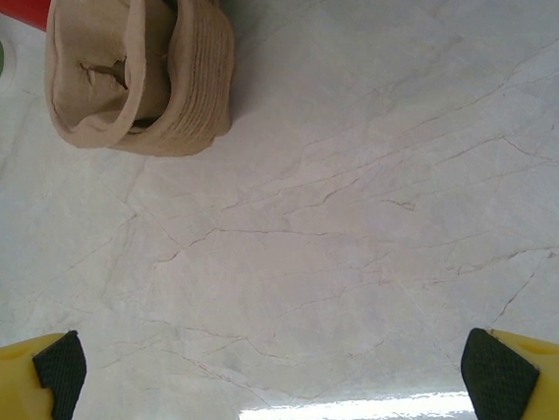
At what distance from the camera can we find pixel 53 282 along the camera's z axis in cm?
37.8

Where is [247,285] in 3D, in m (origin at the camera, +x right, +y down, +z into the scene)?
(-0.025, 0.057, 0.290)

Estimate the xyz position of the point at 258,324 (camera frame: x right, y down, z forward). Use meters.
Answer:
(-0.015, 0.084, 0.286)

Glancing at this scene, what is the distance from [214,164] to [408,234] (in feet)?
0.50

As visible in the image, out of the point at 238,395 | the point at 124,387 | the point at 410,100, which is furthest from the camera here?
the point at 124,387

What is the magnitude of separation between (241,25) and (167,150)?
0.12 meters

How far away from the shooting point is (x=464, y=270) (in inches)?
9.14

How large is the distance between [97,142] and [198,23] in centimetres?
8.7

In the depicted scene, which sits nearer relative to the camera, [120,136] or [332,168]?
[120,136]

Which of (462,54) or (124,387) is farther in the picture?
(124,387)

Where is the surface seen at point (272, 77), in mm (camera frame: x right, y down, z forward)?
(-5, -98, 283)

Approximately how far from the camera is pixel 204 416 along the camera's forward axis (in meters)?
0.30

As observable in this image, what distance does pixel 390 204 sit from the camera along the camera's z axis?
0.25m

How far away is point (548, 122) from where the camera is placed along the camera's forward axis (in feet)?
0.71

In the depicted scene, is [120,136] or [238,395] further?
[238,395]

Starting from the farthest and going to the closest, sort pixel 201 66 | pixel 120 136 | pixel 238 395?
1. pixel 238 395
2. pixel 201 66
3. pixel 120 136

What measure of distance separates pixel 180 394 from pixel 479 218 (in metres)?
0.26

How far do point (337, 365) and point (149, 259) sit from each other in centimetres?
17.6

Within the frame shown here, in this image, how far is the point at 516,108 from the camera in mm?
222

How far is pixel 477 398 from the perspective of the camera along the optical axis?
89 mm

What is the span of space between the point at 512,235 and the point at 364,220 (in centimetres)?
8.4

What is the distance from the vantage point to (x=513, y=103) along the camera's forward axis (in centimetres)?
22.3

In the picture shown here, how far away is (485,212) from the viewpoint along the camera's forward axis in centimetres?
22.8
